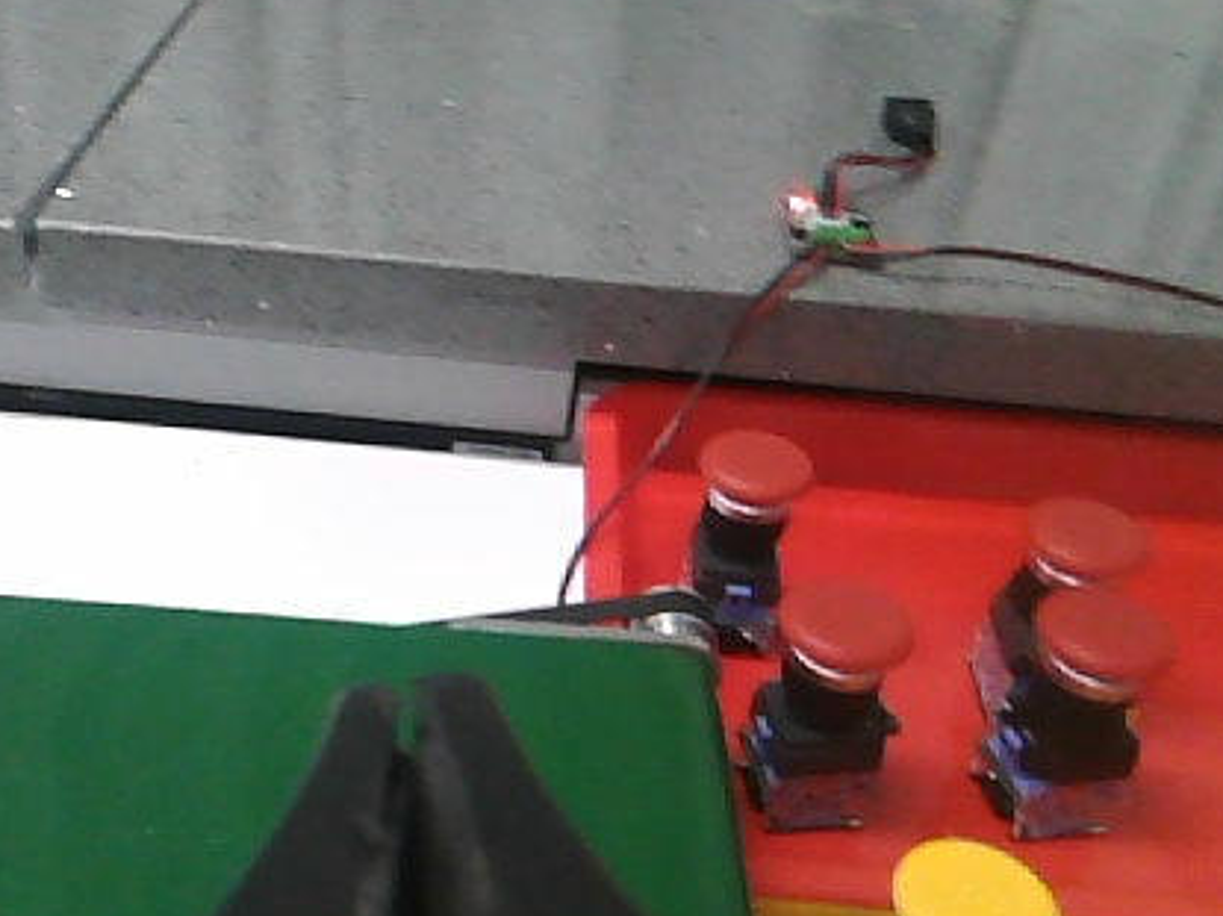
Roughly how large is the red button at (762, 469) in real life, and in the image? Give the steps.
Physical size ≈ 3.6 cm
Edge pixels: (702, 469), (811, 469)
Size in pixels = 811 - 702 = 109 px
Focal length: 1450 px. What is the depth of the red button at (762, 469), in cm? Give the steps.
Distance = focal length · physical size / size in pixels = 1450 · 3.6 / 109 = 47.9 cm
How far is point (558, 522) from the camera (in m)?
0.578
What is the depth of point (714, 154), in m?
0.656
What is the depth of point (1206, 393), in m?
0.551
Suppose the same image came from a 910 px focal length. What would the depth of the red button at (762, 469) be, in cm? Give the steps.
Distance = focal length · physical size / size in pixels = 910 · 3.6 / 109 = 30.1 cm
